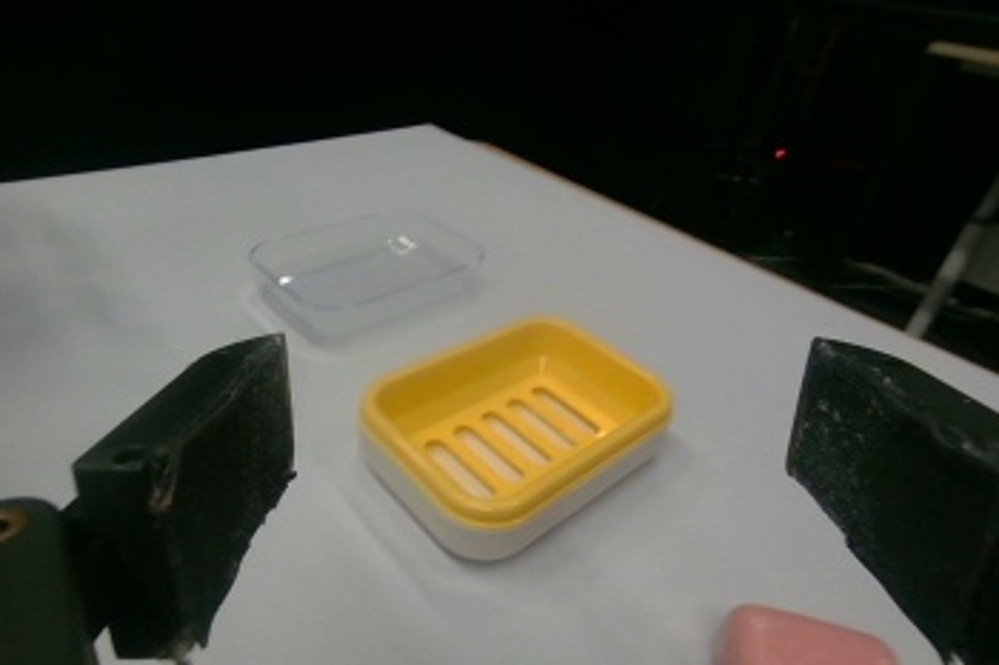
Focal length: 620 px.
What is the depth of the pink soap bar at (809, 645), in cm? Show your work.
Physical size ≈ 5.2 cm
Edges: (720, 645), (886, 645)
Size in the image = 886 − 720 = 166 px
Distance from the camera = focal length × physical size / size in the image = 620 × 5.2 / 166 = 19.4 cm
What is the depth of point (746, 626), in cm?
20.4
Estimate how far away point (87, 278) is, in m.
0.387
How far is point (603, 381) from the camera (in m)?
0.315
